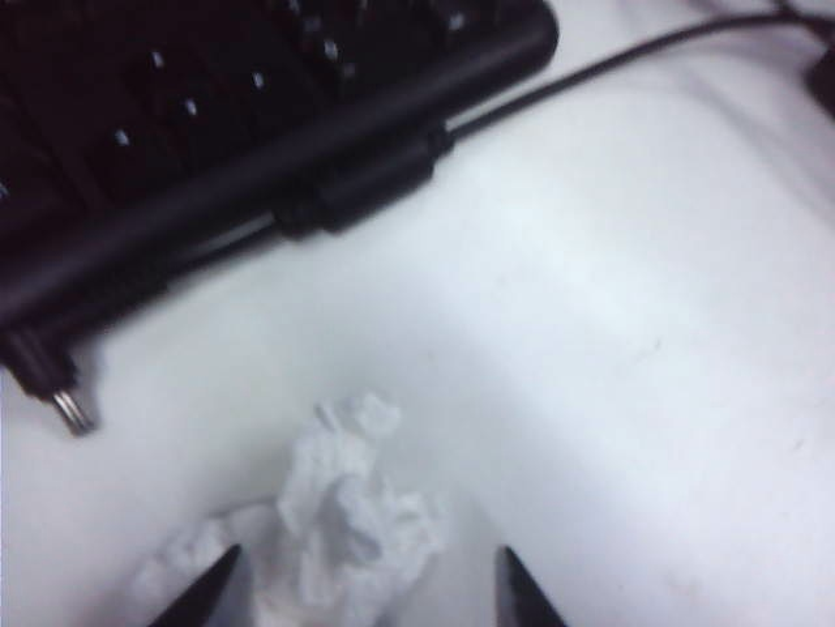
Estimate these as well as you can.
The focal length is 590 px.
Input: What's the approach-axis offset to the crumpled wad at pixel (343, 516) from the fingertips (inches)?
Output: 0.5 in.
